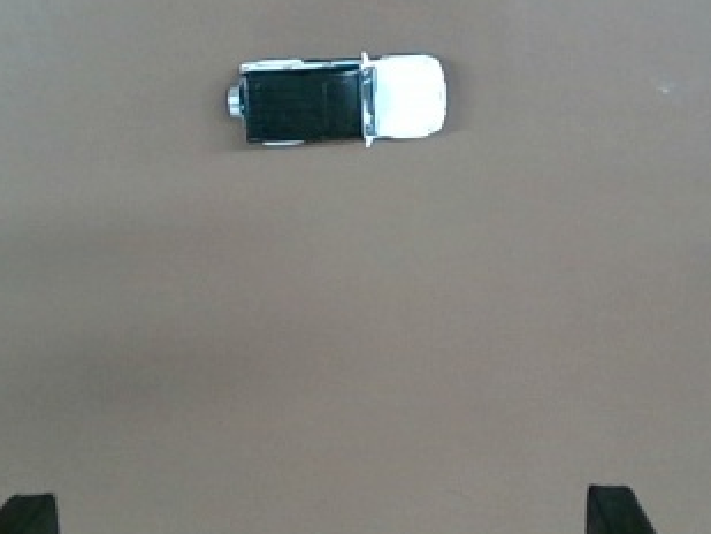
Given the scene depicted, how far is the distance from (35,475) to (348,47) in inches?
14.30

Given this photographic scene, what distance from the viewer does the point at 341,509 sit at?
0.637 m

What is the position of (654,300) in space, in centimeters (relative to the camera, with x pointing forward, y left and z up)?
(59.2, -19.9, -2.1)

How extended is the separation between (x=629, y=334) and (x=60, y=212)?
1.263ft

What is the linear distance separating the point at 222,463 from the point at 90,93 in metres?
0.265

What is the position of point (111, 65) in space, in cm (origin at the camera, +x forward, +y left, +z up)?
(56.5, 15.6, 12.9)

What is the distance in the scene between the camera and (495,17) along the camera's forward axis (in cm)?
55.0

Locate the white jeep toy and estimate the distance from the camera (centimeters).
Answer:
[343,100], 53.7 centimeters

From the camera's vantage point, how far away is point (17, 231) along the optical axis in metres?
0.594

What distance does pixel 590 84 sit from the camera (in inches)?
21.96

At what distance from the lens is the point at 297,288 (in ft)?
1.964

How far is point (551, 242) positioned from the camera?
58.5 centimetres

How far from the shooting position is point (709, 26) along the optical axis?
546 mm

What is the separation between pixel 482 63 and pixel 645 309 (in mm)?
197

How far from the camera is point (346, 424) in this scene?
2.036ft

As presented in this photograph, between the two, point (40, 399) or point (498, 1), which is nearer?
point (498, 1)

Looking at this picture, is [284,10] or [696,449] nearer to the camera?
[284,10]

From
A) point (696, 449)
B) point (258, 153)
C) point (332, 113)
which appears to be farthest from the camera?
point (696, 449)
